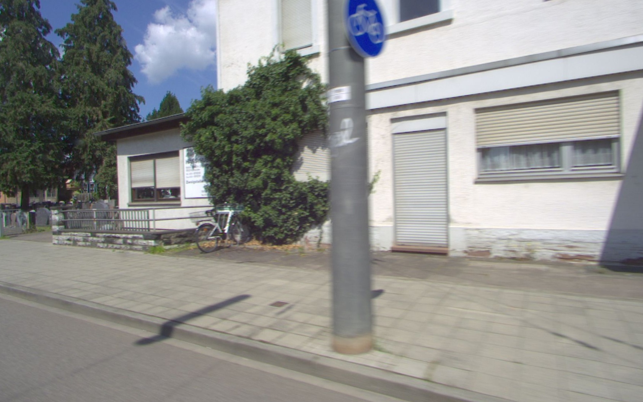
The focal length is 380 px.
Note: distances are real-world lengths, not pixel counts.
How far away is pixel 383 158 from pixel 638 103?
4.27 meters

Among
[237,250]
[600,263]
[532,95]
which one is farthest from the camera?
[237,250]

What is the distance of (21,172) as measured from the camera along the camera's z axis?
2103 cm

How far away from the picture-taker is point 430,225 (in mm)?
7744

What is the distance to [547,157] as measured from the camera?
35.1 ft

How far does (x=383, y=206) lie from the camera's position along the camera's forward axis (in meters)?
8.17

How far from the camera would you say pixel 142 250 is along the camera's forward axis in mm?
9366

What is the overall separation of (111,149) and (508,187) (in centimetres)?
2613

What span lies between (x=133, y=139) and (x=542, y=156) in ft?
41.9

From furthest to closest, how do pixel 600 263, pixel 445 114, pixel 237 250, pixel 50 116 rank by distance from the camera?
pixel 50 116 → pixel 237 250 → pixel 445 114 → pixel 600 263

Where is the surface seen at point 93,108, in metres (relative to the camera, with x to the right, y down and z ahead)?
(-15.77, -6.15, 25.47)

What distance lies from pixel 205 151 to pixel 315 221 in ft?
12.2

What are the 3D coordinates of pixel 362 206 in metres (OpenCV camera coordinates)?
(0.36, 0.05, 3.32)

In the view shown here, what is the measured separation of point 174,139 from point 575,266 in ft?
34.6

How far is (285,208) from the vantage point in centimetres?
917

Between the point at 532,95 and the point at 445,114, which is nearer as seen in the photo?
the point at 532,95

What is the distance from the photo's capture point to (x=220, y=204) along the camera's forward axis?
32.9 feet

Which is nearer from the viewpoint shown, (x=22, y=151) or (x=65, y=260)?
(x=65, y=260)

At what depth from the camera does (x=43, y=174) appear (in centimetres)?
2206

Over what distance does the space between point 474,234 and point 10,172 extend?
24.6 meters

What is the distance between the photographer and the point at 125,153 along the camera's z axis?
41.9 ft

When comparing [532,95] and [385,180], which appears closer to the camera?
[532,95]

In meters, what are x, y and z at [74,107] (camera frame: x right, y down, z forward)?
(-17.00, -6.17, 25.32)
